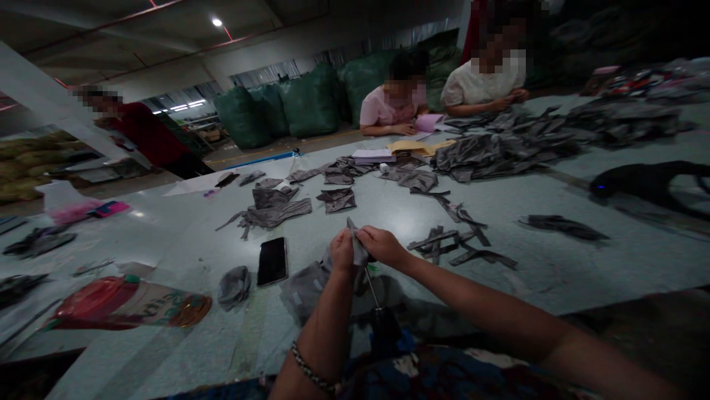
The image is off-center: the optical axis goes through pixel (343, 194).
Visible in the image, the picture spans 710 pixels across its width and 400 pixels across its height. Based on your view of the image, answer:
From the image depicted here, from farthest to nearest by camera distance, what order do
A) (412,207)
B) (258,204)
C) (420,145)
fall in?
(420,145), (258,204), (412,207)

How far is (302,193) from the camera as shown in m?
0.75

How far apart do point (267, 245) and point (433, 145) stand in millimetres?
861

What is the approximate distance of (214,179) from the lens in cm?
116.4

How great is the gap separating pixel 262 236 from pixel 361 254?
40.6 cm

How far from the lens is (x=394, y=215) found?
532 millimetres

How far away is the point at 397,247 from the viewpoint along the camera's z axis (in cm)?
28.3

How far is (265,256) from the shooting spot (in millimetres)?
477

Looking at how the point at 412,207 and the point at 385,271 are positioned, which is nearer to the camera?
the point at 385,271

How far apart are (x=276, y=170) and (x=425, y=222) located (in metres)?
0.91

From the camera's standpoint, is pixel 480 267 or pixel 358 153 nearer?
pixel 480 267

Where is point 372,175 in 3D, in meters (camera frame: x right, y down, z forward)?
(0.131, -0.114, 0.763)

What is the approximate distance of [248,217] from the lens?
60.1 centimetres

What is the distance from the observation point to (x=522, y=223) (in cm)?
41.1

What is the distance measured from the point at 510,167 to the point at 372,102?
0.90 m

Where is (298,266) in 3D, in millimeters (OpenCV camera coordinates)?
(-116, 247, 440)

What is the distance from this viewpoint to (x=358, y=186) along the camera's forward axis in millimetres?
703

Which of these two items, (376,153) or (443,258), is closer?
(443,258)

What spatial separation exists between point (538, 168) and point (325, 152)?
1.06 m

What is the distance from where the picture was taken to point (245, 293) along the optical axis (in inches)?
15.63

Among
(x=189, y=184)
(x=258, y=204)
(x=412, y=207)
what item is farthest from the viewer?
(x=189, y=184)

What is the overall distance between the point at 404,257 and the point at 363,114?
1.23 metres

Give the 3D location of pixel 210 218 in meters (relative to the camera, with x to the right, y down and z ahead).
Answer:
(-0.566, 0.132, 0.726)
